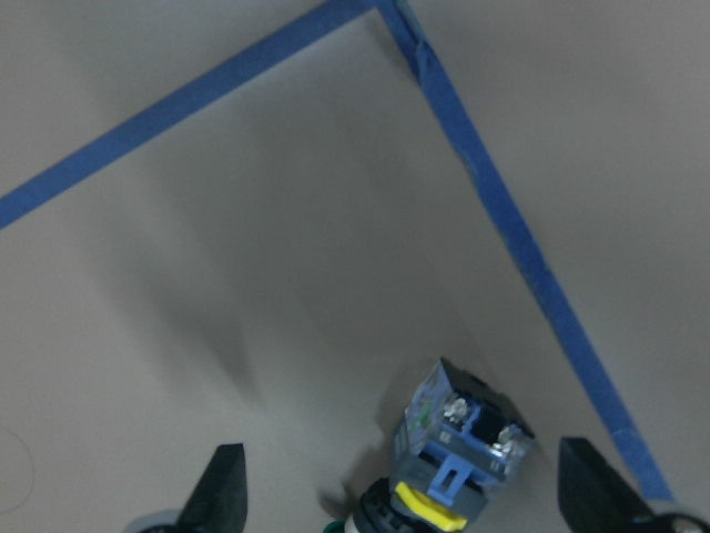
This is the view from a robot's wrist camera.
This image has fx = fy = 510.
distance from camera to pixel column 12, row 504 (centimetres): 20.0
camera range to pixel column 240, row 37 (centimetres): 17.7
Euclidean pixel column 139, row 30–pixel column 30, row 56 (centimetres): 4.0
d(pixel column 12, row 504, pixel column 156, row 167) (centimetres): 14.4
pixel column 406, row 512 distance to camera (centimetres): 16.2
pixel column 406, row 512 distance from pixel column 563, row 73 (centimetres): 15.3
